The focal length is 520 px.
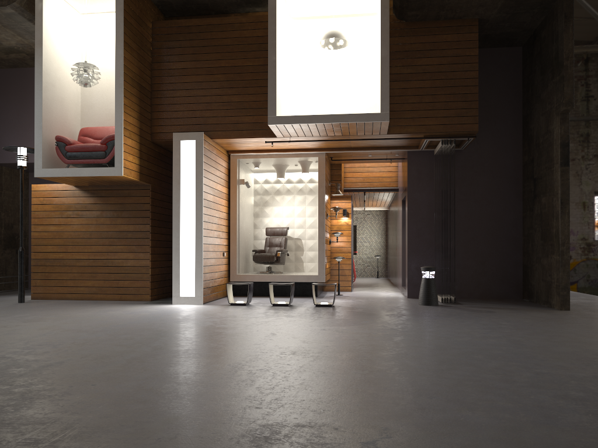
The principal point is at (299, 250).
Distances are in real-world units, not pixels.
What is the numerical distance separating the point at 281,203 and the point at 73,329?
23.0 ft

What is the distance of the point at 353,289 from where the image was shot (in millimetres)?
13342

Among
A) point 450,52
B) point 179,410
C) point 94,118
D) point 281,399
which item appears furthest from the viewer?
point 94,118

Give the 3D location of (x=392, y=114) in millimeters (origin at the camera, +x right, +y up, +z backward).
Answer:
(1685, 2443, -9296)

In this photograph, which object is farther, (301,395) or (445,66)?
(445,66)

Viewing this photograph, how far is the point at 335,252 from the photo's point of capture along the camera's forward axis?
1239cm

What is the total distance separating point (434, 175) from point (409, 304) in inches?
113

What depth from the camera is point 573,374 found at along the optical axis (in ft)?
12.8

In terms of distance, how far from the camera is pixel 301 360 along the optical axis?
14.6 ft

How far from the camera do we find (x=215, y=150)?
9.96 metres

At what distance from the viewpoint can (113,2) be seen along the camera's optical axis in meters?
9.66

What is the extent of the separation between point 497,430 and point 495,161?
8706 mm

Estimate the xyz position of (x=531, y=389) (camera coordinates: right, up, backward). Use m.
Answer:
(1.57, -0.94, -3.50)

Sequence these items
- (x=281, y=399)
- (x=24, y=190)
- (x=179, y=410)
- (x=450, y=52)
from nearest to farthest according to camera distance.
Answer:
(x=179, y=410)
(x=281, y=399)
(x=450, y=52)
(x=24, y=190)

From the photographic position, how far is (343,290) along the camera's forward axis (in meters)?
12.4

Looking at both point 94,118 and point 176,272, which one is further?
point 94,118

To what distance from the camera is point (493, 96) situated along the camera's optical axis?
10437 millimetres

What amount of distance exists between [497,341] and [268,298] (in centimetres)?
569

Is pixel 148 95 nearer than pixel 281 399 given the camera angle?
No

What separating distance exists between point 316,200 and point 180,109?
13.1 ft

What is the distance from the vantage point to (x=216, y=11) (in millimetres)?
10314

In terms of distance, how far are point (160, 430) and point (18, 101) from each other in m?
11.4

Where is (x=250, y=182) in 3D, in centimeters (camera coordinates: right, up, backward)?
(-114, 159, -1227)
